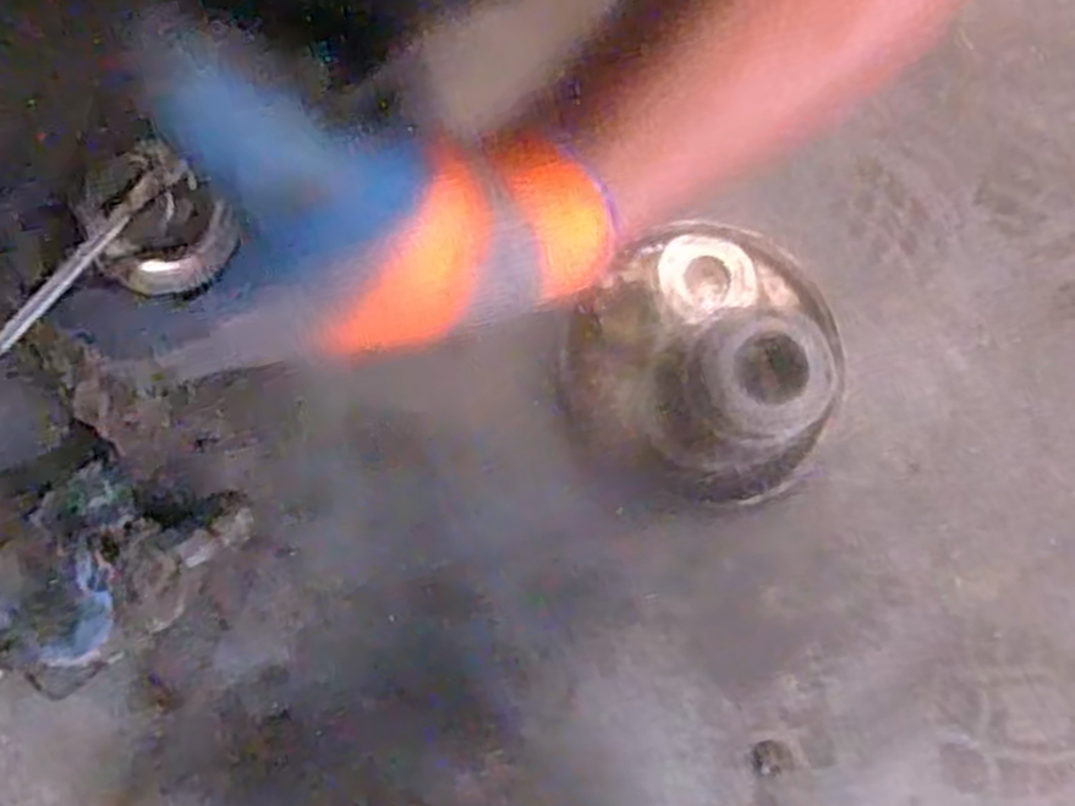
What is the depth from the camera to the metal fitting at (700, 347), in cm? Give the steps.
Edge pixels: (559, 364), (845, 364)
Actual size across the view ≈ 15.5 cm
Size in pixels = 845 - 559 = 286 px
Focal length ≈ 970 px
Distance = focal length × actual size / size in pixels = 970 × 15.5 / 286 = 52.6 cm
